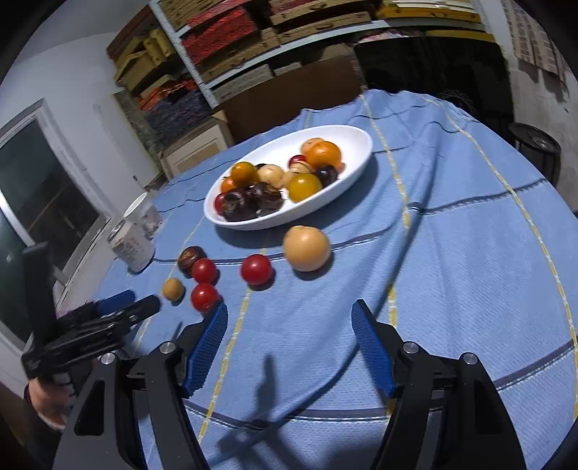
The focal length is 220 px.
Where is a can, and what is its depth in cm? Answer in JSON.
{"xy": [127, 240], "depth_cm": 31.5}
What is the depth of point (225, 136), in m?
1.250
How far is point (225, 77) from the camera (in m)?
1.033
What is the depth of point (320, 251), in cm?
18.1
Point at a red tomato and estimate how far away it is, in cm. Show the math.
Pixel: (255, 268)
Endpoints: (245, 258), (267, 281)
Span in the image = sqrt((267 - 245)**2 + (281 - 258)**2) = 32 px
Actual span ~ 3.0 cm
Depth = focal length * actual span / span in the image = 220 * 3.0 / 32 = 20.6 cm
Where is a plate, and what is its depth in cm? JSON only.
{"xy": [354, 142], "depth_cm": 30.0}
